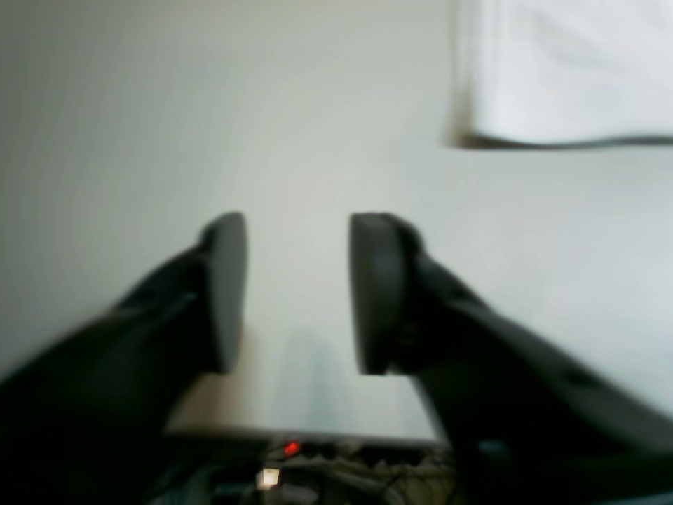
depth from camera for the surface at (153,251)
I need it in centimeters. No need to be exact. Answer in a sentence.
In this image, the depth of the surface at (153,251) is roughly 21 centimetres.
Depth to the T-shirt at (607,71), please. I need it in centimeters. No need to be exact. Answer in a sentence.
The depth of the T-shirt at (607,71) is 20 centimetres.
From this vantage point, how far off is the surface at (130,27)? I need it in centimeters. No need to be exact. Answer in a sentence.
The depth of the surface at (130,27) is 26 centimetres.
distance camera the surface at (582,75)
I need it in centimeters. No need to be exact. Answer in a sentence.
The surface at (582,75) is at a depth of 20 centimetres.
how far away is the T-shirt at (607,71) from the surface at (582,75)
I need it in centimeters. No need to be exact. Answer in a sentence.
Measured in 3D, the distance from the surface at (582,75) to the T-shirt at (607,71) is 1 centimetre.
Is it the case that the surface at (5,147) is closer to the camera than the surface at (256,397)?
No.
